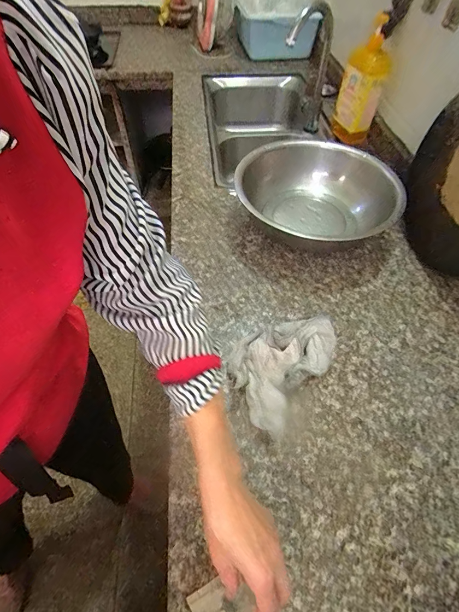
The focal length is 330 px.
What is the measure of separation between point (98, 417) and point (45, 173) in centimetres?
102.8

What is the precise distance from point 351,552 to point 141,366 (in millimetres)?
1121

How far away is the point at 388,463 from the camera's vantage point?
1.561 feet

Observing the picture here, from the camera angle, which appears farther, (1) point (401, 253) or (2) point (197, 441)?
(1) point (401, 253)

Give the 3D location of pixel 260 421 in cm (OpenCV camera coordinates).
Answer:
(4.6, 17.1, 48.7)

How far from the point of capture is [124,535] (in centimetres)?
105.1

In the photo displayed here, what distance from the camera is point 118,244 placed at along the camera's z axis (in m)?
0.281

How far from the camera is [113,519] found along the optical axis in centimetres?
107.3

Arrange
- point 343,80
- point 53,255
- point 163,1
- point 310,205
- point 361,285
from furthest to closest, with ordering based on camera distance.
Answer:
point 163,1 > point 343,80 > point 310,205 > point 361,285 > point 53,255

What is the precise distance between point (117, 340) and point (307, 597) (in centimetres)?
121.4

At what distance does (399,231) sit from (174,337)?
66.0cm

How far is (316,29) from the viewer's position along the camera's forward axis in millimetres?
1235

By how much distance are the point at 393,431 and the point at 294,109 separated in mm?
1328

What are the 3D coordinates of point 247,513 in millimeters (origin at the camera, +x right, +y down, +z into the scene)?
(19, 213, 338)

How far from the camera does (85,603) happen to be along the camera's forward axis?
36.86 inches

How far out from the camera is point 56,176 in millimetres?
209

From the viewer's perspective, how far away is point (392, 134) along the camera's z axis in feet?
3.155

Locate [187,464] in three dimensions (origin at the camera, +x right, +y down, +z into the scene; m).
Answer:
(-0.060, 0.224, 0.464)

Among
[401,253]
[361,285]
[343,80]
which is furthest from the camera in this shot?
[343,80]

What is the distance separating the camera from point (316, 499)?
1.461 feet

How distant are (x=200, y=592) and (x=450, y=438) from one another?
40.7 centimetres

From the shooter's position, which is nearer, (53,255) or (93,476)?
(53,255)
